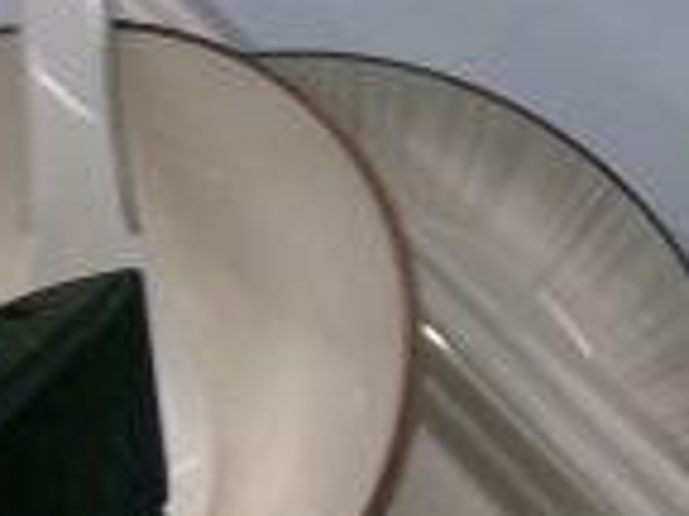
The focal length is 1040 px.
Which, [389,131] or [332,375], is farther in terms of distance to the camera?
[389,131]

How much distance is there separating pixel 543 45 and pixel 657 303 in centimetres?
8.6

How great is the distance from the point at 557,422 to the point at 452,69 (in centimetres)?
9.6

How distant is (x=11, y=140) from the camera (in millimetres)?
195

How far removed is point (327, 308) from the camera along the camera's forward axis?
201 millimetres

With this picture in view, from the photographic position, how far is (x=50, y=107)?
0.186m

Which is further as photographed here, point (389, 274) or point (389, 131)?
point (389, 131)

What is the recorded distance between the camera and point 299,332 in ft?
0.694

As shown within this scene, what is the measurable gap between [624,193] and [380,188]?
0.223 feet

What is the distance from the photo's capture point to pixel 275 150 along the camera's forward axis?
18.8cm

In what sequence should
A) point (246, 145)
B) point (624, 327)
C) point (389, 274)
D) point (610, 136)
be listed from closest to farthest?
point (389, 274) → point (246, 145) → point (624, 327) → point (610, 136)

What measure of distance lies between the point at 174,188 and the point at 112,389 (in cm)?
11.5

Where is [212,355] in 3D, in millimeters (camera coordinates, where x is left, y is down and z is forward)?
(25, 20, 217)

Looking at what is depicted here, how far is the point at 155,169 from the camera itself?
19.7 cm

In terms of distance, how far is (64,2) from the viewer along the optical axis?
0.599 ft

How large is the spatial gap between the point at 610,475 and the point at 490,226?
6.1 centimetres

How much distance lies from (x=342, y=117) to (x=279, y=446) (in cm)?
7.2

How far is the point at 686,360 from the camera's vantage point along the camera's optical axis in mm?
206

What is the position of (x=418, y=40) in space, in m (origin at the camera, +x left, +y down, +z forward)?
(-0.019, -0.056, 0.267)

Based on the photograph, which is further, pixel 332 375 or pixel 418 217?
pixel 418 217

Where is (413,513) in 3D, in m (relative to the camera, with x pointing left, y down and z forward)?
(-0.015, 0.053, 0.218)

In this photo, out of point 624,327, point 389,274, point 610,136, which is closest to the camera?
point 389,274

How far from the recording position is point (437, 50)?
0.265 metres
